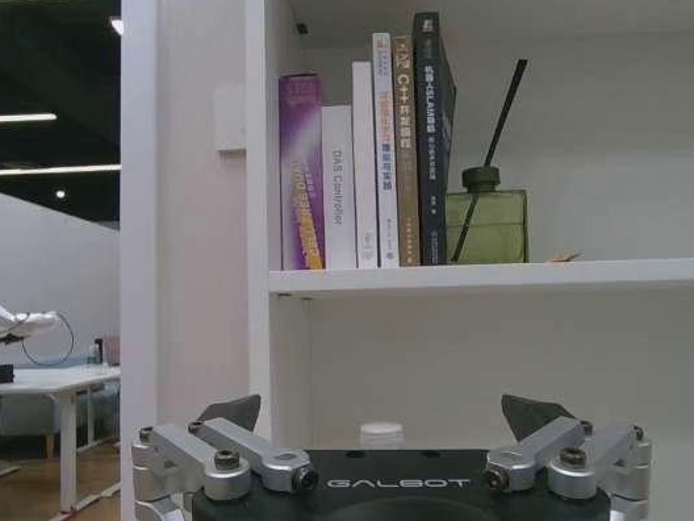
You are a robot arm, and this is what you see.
Question: Please tell me the depth of the surface at (264, 290) as seen from the camera.
A) 45 centimeters B) 13 centimeters C) 24 centimeters
Answer: A) 45 centimeters

Question: What distance separates the surface at (331, 400) from the camera?
A) 114 centimeters B) 23 centimeters C) 40 centimeters D) 67 centimeters
Answer: D) 67 centimeters

Question: Tell me how far into the scene the surface at (67, 467) sits, measured from the camera.
A) 179 centimeters B) 275 centimeters C) 116 centimeters
Answer: B) 275 centimeters

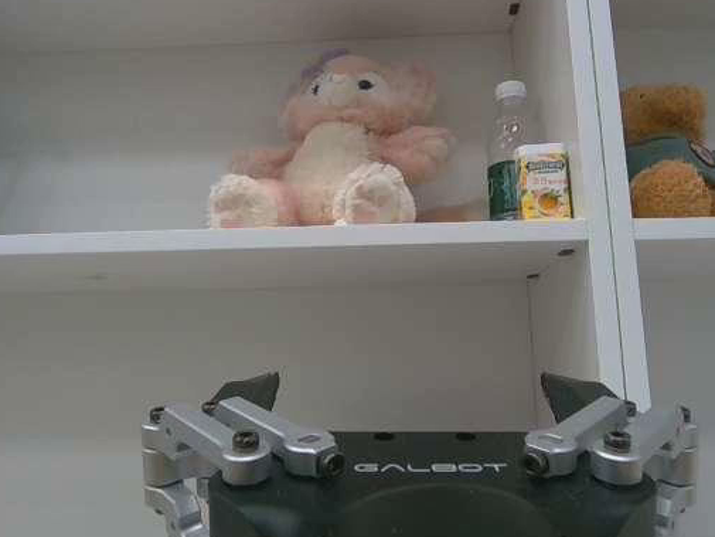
Question: Please tell me the depth of the surface at (500, 285) as seen from the camera.
A) 37 centimeters B) 68 centimeters
Answer: B) 68 centimeters

Question: What distance separates the surface at (575, 349) from the camera?
A) 49 centimeters B) 35 centimeters
Answer: A) 49 centimeters

Question: Tell me how far into the scene the surface at (75, 71) sits, measured from the camera.
A) 78 centimeters B) 53 centimeters
Answer: A) 78 centimeters

